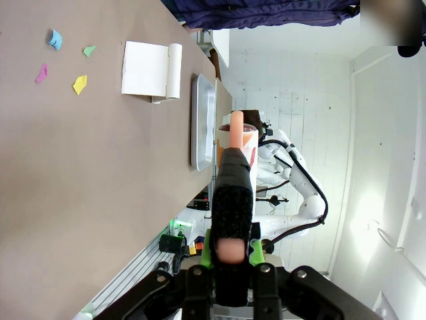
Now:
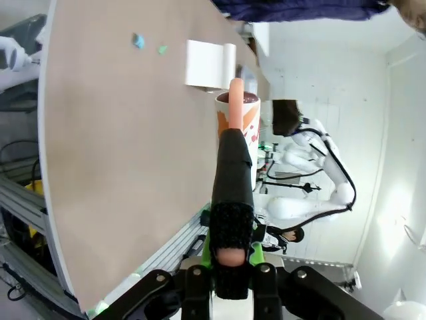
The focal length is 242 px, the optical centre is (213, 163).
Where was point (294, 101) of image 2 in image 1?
[255, 112]
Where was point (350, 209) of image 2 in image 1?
[322, 222]
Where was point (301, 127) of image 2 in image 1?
[265, 138]
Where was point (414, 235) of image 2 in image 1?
[389, 237]
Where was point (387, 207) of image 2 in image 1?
[358, 213]
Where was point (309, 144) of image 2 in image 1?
[274, 156]
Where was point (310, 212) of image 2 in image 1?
[279, 228]
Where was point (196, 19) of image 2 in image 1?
[139, 19]
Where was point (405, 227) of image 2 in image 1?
[378, 231]
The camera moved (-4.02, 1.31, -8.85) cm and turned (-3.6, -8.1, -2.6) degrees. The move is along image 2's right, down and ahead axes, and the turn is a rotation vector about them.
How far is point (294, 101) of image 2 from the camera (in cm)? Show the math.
Match in image 1: (255, 112)
Lens distortion: too large to triangulate
Depth ≈ 102.4 cm
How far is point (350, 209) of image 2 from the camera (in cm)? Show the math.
Match in image 1: (322, 222)
Lens distortion: too large to triangulate
Depth ≈ 105.1 cm
